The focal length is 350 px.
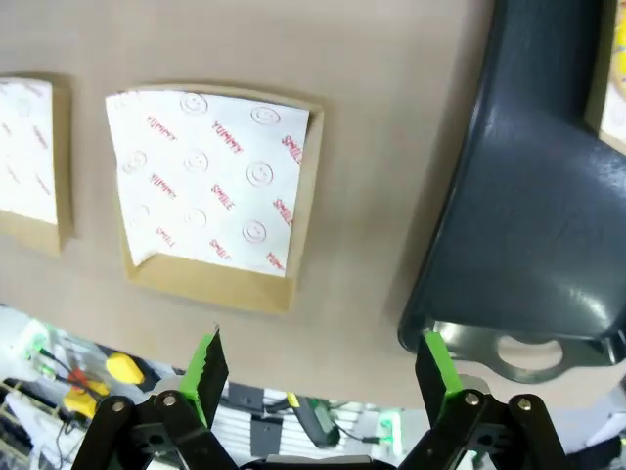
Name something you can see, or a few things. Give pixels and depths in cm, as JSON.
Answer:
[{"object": "empty paper-lined box", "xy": [210, 187], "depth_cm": 23.9}]

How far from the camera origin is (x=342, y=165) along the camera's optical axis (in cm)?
22.8

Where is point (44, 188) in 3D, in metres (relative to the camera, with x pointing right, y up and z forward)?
(-0.241, 0.050, 0.251)

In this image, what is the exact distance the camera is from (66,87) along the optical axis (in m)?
0.208

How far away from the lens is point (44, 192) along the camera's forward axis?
25.3 centimetres

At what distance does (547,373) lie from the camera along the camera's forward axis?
268mm

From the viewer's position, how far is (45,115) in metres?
0.218

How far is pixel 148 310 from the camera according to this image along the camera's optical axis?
304 mm

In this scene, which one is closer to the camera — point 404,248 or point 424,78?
point 424,78

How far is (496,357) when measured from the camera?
0.270 meters

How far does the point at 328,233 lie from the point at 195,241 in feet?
0.335

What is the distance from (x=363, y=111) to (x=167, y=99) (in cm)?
12.1

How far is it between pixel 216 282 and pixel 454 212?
0.181 metres

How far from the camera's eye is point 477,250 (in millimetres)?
243

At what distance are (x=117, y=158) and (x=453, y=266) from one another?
24.7 cm

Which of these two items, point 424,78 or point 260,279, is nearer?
point 424,78

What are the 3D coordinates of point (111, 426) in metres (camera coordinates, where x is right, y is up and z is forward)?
(-0.055, -0.050, 0.077)

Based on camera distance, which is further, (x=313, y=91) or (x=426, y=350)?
(x=313, y=91)
